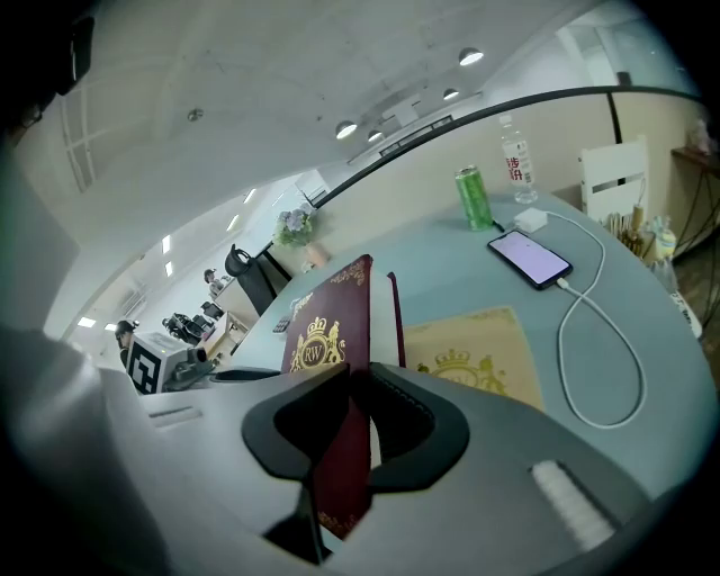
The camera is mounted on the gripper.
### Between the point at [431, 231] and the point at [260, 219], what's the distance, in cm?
around 628.3cm

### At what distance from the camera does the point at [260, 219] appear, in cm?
around 516.7cm

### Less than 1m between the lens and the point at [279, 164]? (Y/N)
N

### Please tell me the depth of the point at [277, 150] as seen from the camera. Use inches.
around 115.0in

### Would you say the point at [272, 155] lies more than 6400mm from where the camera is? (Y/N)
N

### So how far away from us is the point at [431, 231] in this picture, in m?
around 0.488m

